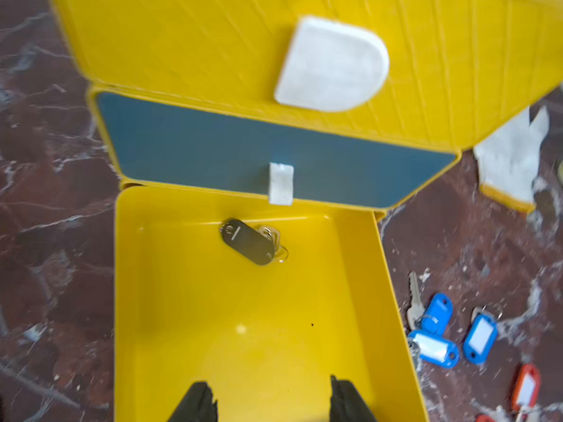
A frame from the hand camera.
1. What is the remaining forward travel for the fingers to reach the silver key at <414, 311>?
About 167 mm
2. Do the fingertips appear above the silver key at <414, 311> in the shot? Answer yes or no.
No
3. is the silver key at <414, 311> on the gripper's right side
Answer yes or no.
Yes
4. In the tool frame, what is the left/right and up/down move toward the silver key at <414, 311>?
Right: 134 mm / down: 122 mm
